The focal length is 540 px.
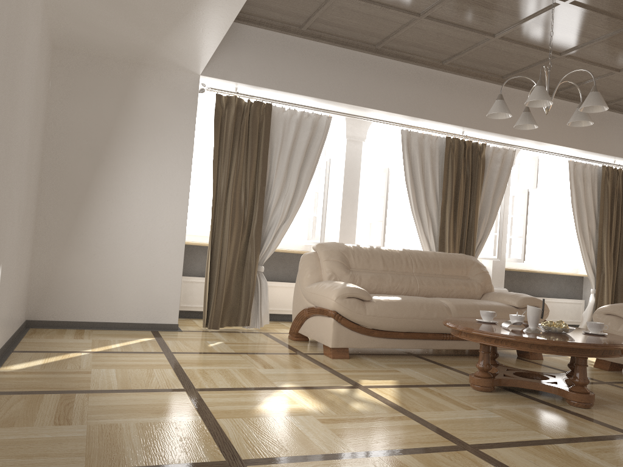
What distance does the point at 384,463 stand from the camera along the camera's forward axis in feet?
6.64

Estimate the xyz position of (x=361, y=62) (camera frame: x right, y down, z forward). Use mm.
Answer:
(509, -1736, 5470)

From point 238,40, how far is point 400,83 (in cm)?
175

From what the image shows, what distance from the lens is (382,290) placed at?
15.6 feet

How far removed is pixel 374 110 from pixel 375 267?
5.70 feet

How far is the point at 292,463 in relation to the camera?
76.9 inches

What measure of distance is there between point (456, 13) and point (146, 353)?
3.68 meters

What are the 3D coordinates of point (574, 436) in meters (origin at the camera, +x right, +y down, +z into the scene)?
(1.24, 0.96, 2.55)

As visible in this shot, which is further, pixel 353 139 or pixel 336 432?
pixel 353 139

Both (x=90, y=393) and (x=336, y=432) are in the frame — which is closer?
(x=336, y=432)

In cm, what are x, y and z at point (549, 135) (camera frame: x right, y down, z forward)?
(281, -116, 638)

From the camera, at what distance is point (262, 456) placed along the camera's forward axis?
199cm

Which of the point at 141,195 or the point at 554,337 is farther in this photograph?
the point at 141,195

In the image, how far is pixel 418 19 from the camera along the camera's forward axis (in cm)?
470

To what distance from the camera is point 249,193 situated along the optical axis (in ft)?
16.9

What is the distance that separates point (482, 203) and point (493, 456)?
4455 mm

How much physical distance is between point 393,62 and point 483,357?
11.2ft

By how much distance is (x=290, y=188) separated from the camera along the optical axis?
17.6ft

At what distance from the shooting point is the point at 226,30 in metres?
3.83

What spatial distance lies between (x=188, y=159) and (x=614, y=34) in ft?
12.7

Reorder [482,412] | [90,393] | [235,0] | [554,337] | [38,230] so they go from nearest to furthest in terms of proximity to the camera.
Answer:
[90,393]
[482,412]
[554,337]
[235,0]
[38,230]

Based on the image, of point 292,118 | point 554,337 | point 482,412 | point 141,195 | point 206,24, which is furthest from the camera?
point 292,118

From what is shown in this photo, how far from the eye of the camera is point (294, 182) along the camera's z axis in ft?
17.5
